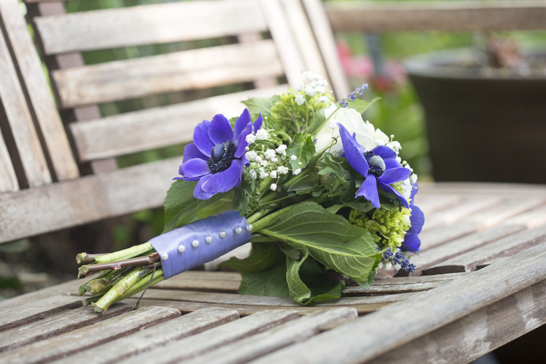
Along whichever side is longest, how long is the lavender satin ribbon?
0.082m
The bouquet less wide than 0.1m? (yes/no)
no
How wide is the pearl pin row, for grasping purposes?
0.006m
Longest side of the pearl pin row — how long?
0.085m
